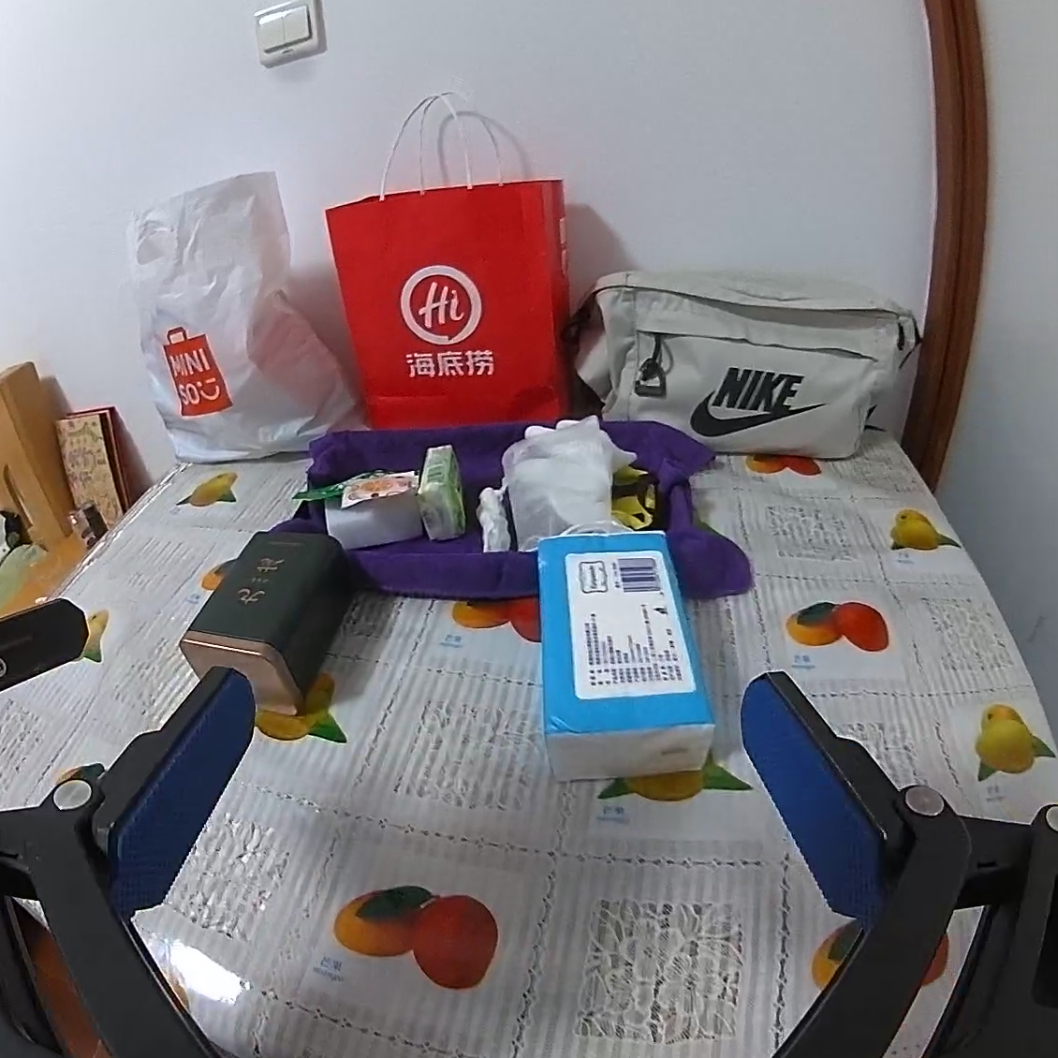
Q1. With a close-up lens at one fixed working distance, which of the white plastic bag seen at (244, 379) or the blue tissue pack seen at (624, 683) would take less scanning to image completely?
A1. the blue tissue pack

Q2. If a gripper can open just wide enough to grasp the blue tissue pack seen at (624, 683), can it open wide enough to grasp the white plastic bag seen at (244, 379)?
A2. no

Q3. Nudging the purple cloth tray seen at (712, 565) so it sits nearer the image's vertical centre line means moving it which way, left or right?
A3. left

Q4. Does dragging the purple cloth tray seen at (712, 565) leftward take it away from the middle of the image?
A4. no

